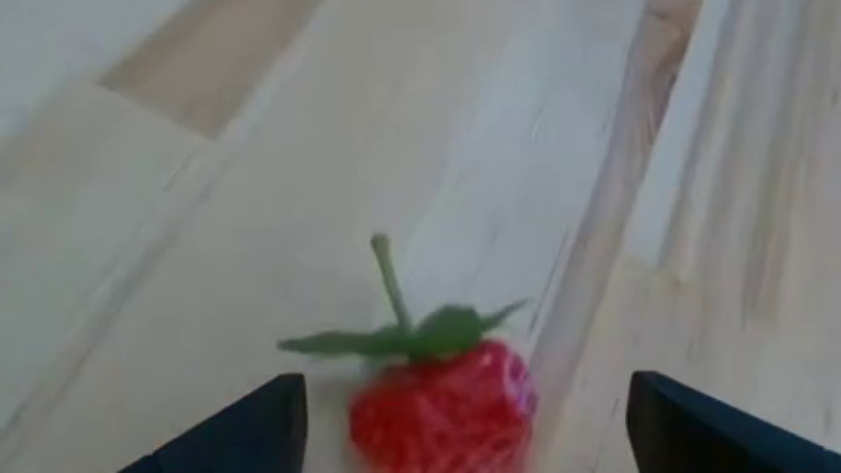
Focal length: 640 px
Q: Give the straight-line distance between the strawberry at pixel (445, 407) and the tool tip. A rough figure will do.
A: About 1 centimeter
